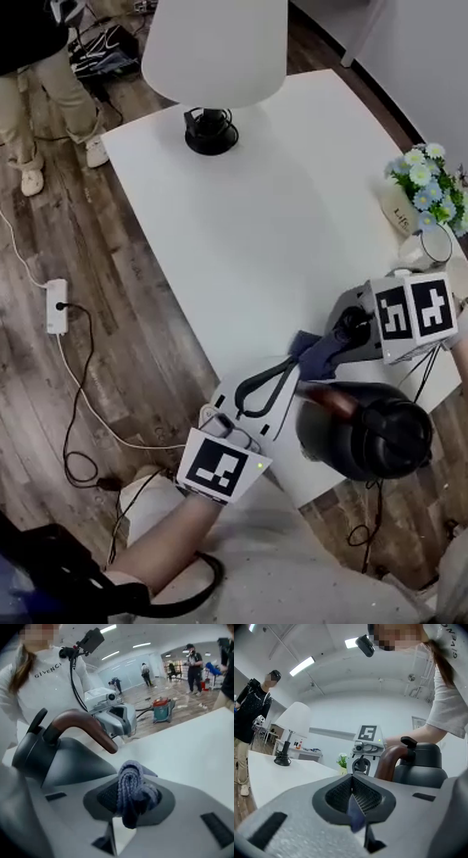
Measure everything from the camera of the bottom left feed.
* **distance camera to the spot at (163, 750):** 184 millimeters
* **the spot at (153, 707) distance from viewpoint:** 1086 millimeters
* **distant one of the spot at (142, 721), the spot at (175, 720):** The spot at (142, 721)
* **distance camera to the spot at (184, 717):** 947 millimeters
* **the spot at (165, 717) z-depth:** 1055 millimeters
